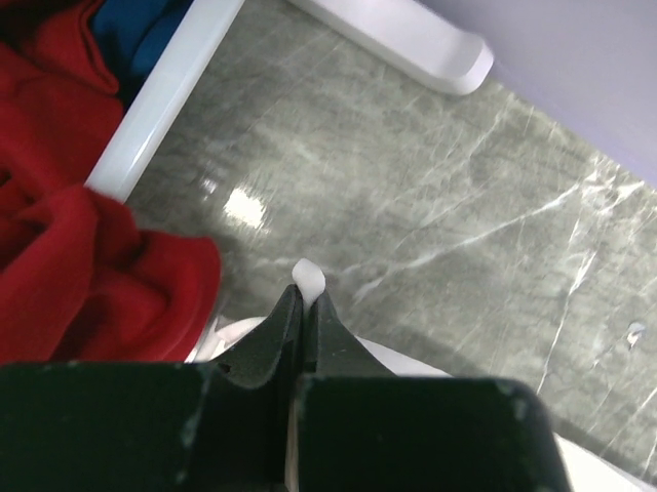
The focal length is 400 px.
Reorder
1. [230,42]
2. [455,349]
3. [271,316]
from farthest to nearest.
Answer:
[455,349] → [230,42] → [271,316]

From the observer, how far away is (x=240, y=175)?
0.237 metres

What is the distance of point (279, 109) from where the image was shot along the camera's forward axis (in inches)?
9.34

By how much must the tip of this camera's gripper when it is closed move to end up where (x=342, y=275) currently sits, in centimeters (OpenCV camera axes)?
(1.5, -0.1, 9.8)

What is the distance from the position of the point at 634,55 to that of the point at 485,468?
282mm

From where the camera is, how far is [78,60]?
14.9cm

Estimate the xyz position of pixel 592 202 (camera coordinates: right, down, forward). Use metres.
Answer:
(0.175, -0.030, 0.261)

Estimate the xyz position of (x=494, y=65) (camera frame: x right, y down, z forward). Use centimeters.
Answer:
(10.3, -11.4, 24.6)

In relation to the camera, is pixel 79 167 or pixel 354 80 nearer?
pixel 79 167

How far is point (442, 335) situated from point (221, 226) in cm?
15.5

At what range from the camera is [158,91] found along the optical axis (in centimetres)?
12.9

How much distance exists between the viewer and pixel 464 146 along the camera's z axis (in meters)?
0.250

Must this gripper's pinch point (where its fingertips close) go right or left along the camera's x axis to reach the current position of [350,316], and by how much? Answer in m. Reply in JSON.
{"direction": "right", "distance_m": 0.020}

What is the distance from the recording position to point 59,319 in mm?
106

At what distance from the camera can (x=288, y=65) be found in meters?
0.236

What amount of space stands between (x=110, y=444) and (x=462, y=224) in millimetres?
247

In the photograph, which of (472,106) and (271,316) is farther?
(472,106)

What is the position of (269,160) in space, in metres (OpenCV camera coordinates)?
(-0.034, -0.052, 0.239)

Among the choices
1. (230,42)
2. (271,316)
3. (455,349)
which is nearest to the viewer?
(271,316)

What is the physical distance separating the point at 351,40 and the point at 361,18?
0.018 m

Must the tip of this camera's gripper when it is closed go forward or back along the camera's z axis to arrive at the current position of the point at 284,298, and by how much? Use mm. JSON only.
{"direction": "back", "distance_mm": 20}

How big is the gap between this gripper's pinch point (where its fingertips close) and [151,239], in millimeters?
65

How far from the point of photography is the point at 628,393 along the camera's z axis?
0.274 metres

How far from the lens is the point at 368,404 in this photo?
0.106 feet

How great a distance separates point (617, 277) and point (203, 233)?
271 millimetres

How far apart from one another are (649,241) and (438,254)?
148 millimetres

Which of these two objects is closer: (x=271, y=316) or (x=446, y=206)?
(x=271, y=316)
